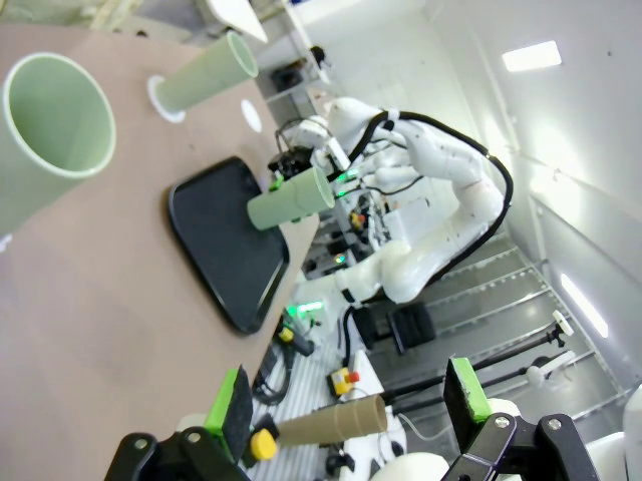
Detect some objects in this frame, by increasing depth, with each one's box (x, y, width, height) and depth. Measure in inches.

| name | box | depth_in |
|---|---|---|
| black tray | [169, 157, 121, 177] | 24.9 |
| brown cardboard tube | [278, 395, 109, 51] | 28.2 |
| black chair | [387, 303, 49, 52] | 140.9 |

